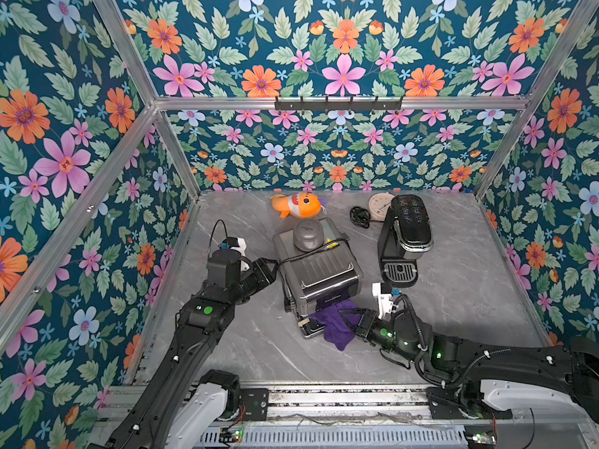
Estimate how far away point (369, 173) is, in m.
1.199
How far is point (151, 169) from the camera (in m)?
0.983
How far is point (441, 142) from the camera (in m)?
1.089
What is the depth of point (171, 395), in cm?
44.1
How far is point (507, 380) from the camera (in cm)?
52.8
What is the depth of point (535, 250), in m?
0.963
